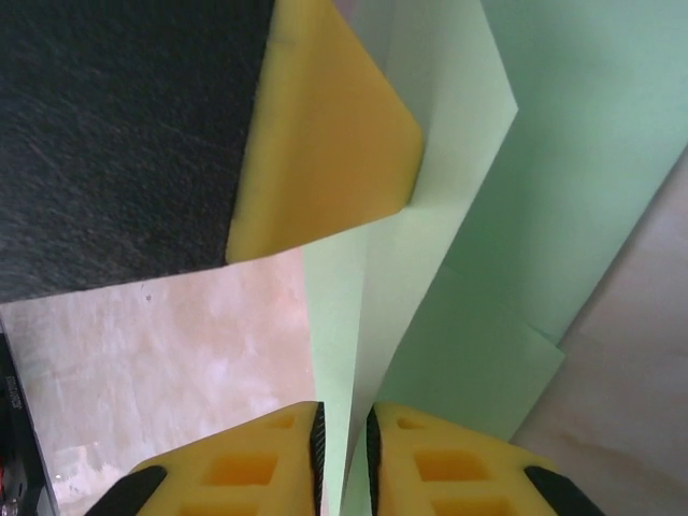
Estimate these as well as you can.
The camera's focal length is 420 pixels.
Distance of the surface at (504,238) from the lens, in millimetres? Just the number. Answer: 93
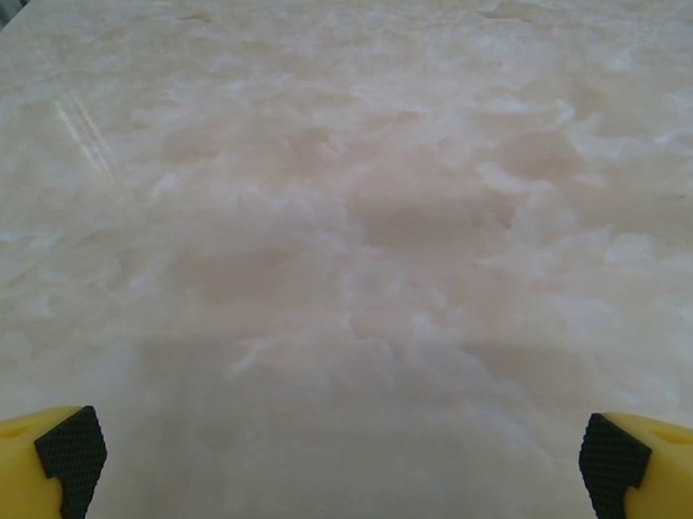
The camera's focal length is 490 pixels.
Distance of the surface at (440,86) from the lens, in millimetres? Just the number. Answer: 271
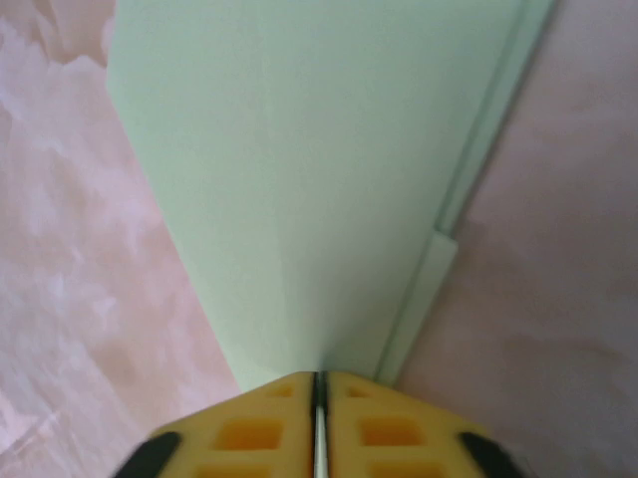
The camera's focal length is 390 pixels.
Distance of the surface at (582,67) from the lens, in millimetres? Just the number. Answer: 61
